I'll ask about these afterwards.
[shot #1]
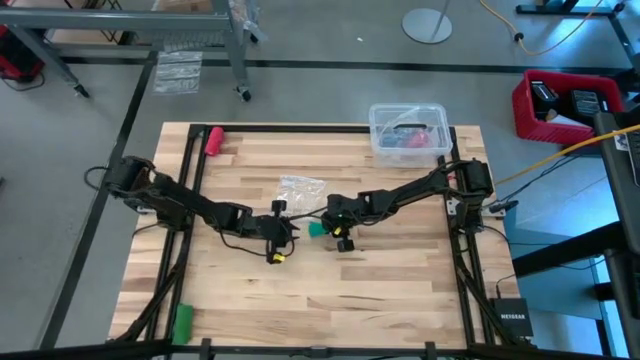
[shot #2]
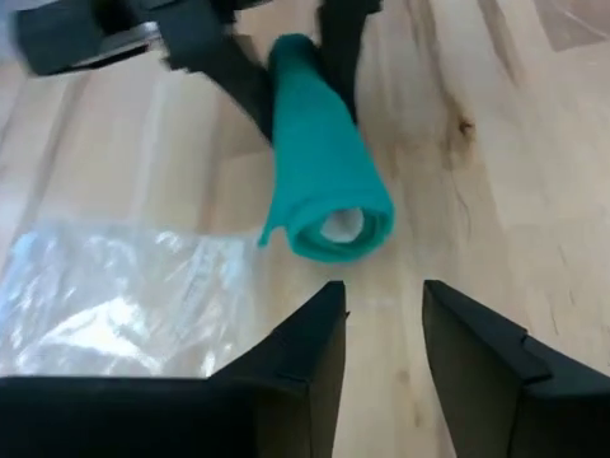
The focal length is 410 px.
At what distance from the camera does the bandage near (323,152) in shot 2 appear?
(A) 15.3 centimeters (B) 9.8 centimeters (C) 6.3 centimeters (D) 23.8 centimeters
A
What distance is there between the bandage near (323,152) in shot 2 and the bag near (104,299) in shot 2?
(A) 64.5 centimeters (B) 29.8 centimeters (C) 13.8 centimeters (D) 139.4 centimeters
C
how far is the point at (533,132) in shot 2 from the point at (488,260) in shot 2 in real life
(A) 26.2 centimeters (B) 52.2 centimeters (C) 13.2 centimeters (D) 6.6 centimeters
D
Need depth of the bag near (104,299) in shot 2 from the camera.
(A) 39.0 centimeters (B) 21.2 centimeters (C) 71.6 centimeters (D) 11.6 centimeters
B
